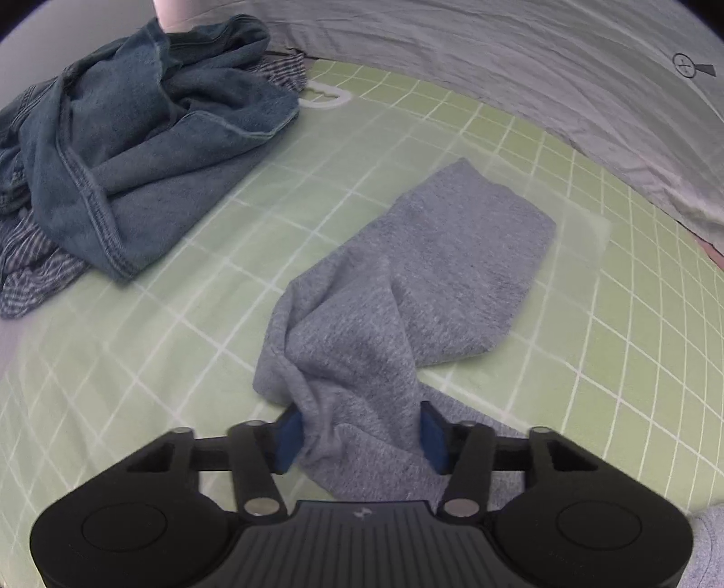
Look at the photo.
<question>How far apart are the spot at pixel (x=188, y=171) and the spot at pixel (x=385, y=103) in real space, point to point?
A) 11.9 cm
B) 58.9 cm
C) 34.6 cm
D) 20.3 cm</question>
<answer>D)</answer>
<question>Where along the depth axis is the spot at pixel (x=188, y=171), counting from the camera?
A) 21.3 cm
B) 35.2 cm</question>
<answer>A)</answer>
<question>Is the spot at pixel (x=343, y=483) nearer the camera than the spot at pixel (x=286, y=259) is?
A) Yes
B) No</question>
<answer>A)</answer>
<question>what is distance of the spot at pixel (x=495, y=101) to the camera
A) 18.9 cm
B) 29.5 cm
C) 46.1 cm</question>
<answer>B)</answer>
